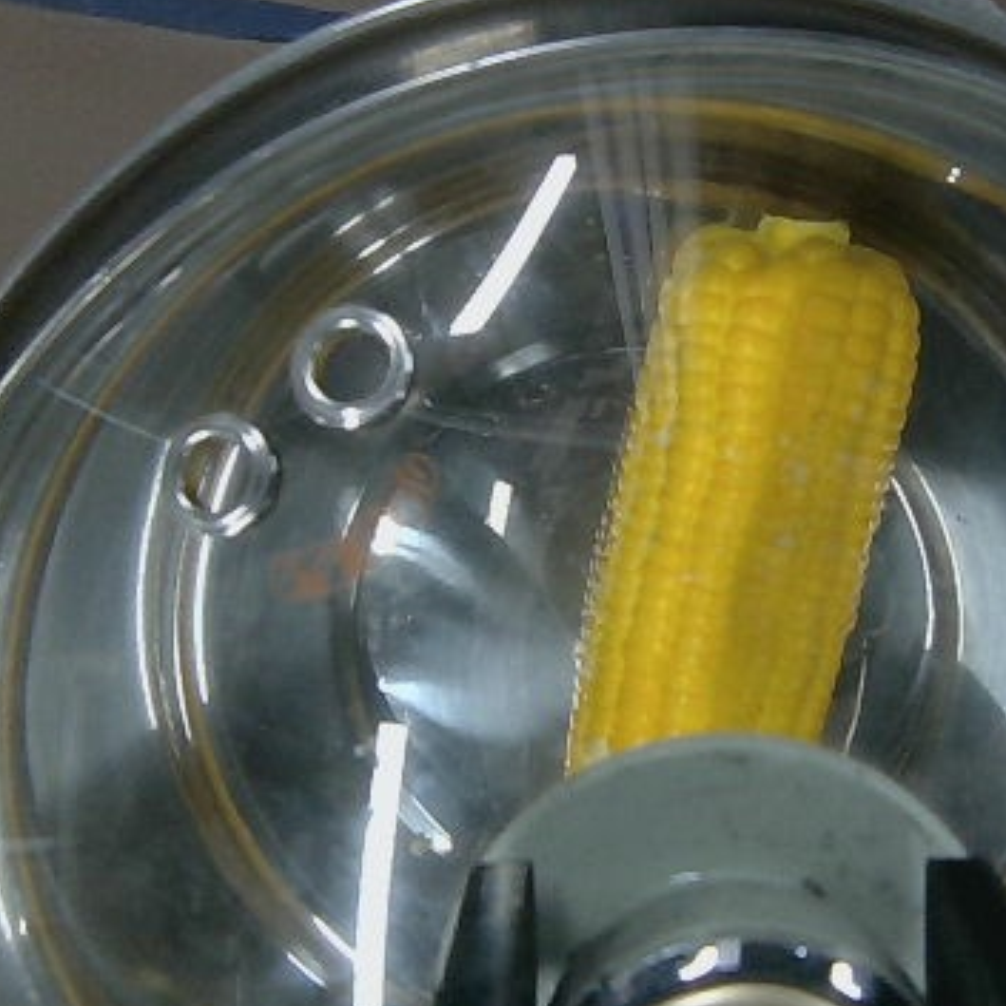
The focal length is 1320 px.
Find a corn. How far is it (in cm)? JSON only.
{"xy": [779, 369], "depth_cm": 22.6}
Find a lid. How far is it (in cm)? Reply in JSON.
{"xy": [235, 568], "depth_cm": 25.8}
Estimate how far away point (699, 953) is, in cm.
13.3
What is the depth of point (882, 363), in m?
0.229
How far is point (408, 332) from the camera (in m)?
0.250
